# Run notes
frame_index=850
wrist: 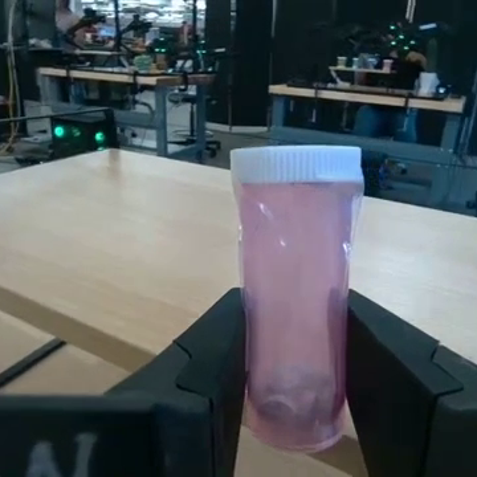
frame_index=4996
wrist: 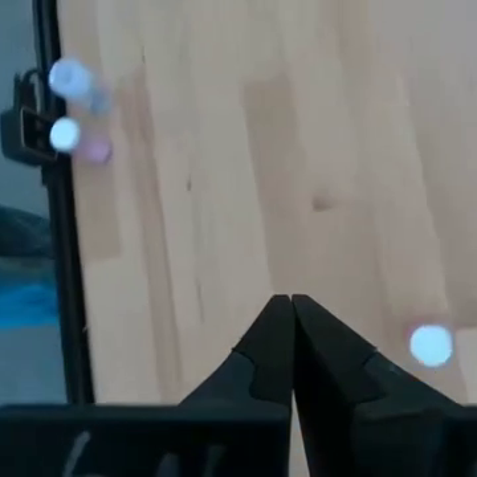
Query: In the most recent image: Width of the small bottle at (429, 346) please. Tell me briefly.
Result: Somewhere near 2.7 centimetres.
